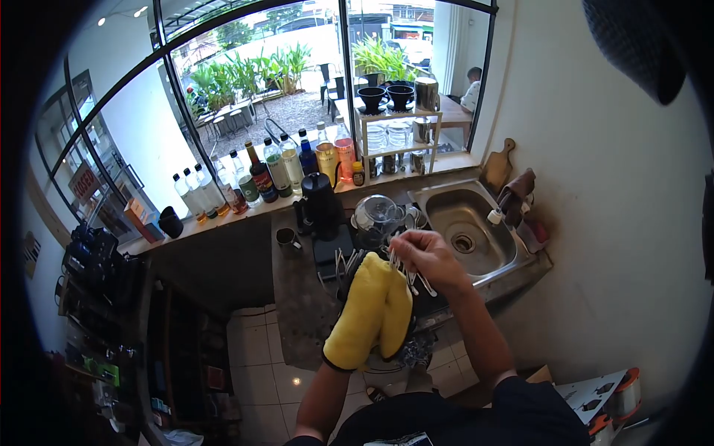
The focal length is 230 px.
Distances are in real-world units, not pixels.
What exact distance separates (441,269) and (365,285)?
114 millimetres

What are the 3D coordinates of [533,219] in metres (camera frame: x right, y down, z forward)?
(0.638, -0.026, 0.734)

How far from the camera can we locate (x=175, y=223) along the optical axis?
78.3cm

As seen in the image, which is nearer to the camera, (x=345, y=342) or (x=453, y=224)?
(x=345, y=342)

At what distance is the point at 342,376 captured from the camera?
32.2 cm

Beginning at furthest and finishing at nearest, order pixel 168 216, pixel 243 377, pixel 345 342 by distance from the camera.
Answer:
pixel 243 377
pixel 168 216
pixel 345 342

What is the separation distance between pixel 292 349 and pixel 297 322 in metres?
0.087

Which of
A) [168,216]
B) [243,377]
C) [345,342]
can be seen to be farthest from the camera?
[243,377]

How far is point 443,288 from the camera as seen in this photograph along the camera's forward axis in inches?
12.77

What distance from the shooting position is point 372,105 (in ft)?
2.350

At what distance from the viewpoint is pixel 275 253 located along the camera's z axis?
756 millimetres

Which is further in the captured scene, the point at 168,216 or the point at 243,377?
the point at 243,377

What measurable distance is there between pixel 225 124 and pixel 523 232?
4382mm

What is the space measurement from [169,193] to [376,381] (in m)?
2.822

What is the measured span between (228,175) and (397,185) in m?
1.814

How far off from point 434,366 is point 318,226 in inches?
42.30

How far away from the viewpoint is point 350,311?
0.324 meters

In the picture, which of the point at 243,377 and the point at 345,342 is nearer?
the point at 345,342

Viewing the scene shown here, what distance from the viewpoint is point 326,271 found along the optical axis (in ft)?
2.409

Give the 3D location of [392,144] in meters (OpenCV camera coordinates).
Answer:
(0.085, -0.325, 0.866)

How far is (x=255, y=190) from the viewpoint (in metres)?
0.848

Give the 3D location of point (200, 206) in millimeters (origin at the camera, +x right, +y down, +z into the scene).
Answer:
(-751, -88, 799)

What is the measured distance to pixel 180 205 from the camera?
6.619 ft
